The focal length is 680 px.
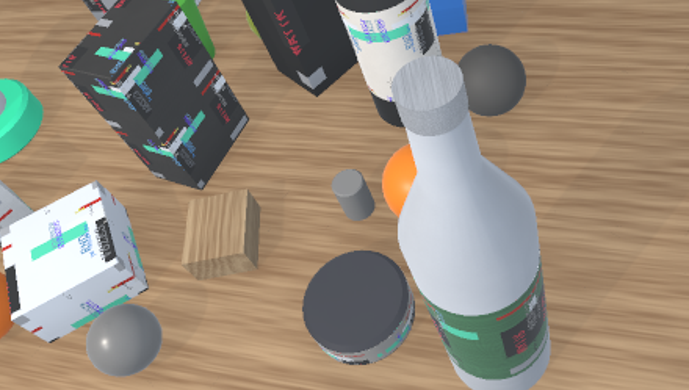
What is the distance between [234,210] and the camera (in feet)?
2.034

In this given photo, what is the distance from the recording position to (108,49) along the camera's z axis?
0.577 m

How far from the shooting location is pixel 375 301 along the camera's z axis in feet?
1.733

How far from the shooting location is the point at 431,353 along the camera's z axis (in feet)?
1.738

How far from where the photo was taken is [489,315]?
377 mm

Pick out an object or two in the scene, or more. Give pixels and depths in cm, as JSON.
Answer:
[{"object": "ball", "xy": [124, 340], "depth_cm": 55.6}, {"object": "box", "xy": [71, 262], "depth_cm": 61.2}]

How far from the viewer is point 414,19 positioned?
1.814ft

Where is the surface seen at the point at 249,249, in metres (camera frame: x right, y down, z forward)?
(-0.080, 0.047, 0.608)

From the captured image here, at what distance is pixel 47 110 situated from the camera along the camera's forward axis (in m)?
0.819

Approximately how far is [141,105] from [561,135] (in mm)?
366

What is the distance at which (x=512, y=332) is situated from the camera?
1.327 ft

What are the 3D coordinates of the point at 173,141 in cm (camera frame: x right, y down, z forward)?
(-15.3, -4.9, 63.3)
